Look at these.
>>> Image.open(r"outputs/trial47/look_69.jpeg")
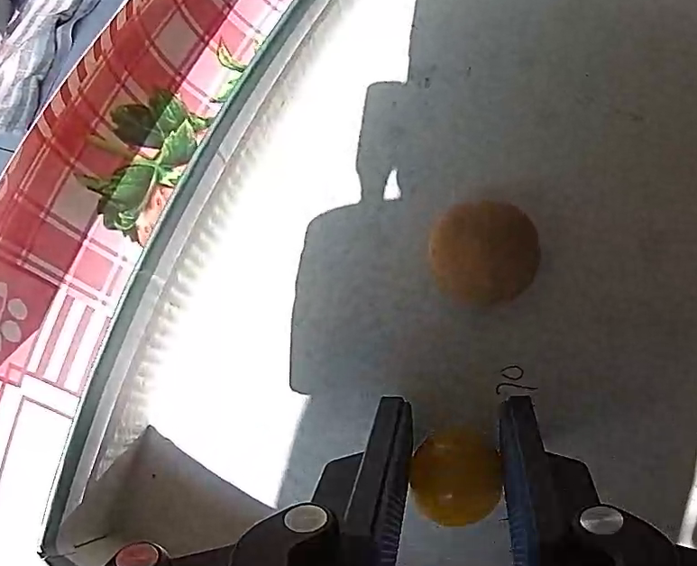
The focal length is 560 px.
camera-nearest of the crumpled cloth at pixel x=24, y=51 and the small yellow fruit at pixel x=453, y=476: the small yellow fruit
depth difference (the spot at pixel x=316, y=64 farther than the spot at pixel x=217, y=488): 2.4 cm
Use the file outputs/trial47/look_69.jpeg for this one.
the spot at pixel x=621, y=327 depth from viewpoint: 13.0 cm
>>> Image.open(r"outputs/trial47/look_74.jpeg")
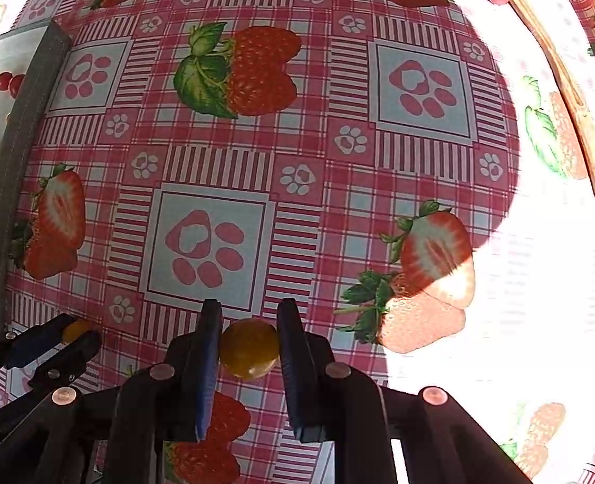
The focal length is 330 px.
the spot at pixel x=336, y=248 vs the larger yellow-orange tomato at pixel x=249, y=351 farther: the spot at pixel x=336, y=248
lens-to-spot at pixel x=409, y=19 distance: 19.3 cm
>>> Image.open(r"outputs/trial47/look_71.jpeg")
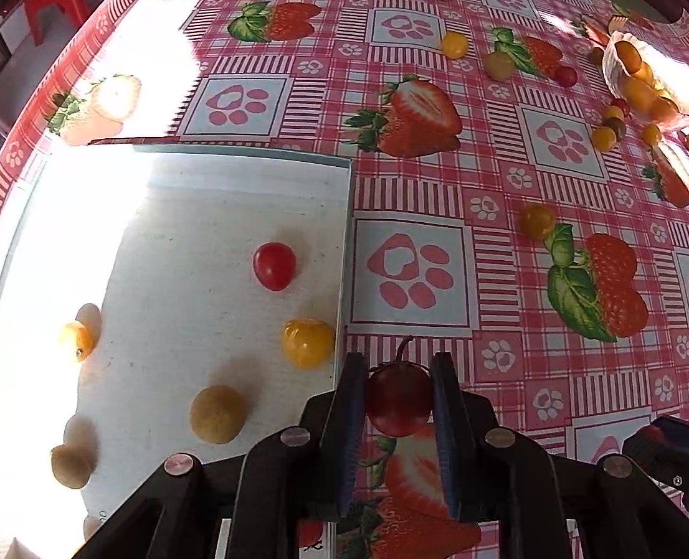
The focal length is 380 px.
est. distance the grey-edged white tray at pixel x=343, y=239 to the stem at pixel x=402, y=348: 6.7 cm
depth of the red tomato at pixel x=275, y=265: 18.8 cm
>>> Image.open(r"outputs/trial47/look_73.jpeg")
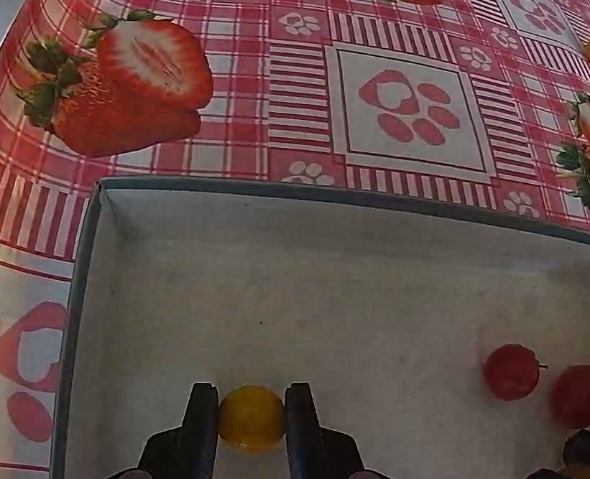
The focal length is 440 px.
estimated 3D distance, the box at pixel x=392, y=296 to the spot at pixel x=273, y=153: 6.9 cm
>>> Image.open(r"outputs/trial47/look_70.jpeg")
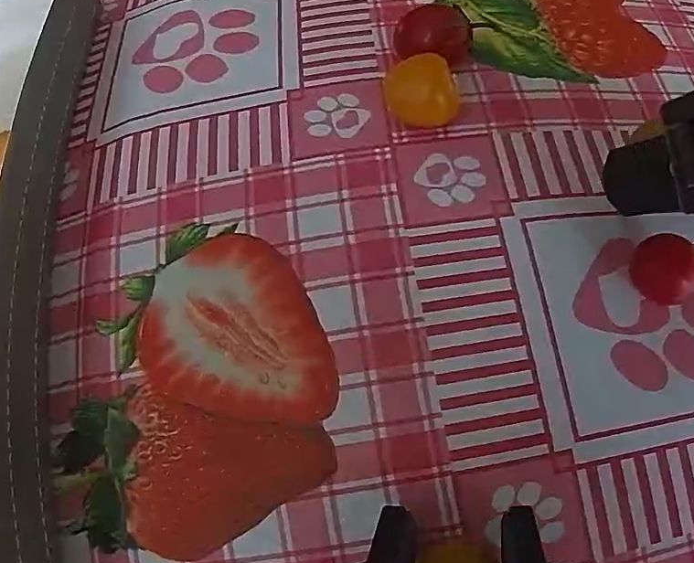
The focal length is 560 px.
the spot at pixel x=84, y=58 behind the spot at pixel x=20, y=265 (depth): 5.5 cm
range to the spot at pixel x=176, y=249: 15.6 cm
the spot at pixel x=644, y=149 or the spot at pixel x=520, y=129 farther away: the spot at pixel x=520, y=129
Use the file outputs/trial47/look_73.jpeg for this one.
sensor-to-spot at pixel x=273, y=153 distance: 16.8 cm
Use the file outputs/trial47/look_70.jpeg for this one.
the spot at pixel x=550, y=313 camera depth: 13.8 cm
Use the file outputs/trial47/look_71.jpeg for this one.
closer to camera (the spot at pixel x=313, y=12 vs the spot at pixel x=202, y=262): the spot at pixel x=202, y=262
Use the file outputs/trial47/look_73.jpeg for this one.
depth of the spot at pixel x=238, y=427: 11.0 cm
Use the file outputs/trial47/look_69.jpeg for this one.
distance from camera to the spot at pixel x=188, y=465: 13.6 cm
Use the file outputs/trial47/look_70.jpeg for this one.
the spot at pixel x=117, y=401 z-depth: 14.0 cm
